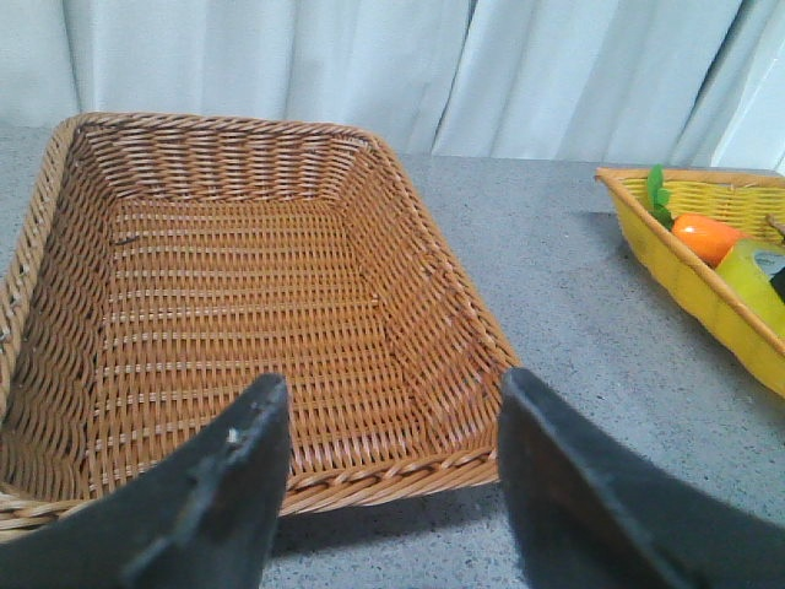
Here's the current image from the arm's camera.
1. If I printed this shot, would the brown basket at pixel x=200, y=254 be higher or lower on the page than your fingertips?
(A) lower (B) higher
(B)
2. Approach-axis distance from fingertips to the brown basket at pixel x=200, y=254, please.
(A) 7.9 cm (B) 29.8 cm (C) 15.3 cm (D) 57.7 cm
(B)
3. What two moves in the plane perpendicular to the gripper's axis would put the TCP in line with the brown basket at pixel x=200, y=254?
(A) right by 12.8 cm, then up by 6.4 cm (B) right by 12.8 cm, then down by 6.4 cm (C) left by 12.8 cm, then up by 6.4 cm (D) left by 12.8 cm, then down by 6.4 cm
(D)
